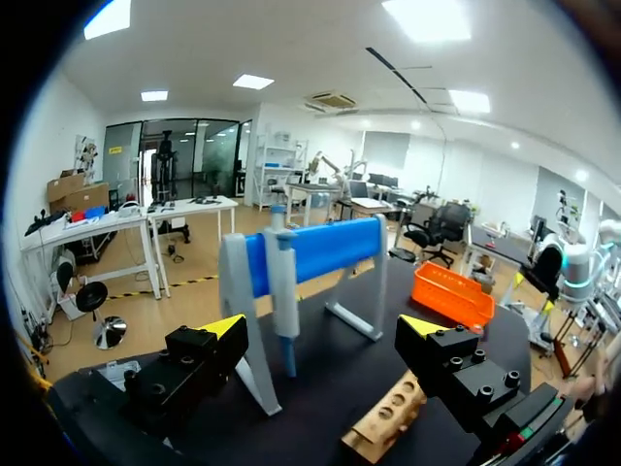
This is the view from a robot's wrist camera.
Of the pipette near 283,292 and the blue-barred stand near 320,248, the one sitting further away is the blue-barred stand.
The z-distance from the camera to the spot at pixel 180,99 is 292 centimetres.
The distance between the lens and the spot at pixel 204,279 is 180 centimetres.
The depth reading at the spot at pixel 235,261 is 19 centimetres.
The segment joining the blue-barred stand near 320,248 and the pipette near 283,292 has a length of 9 centimetres.
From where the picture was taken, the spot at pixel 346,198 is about 244 centimetres away.
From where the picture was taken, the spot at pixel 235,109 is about 427 centimetres away.
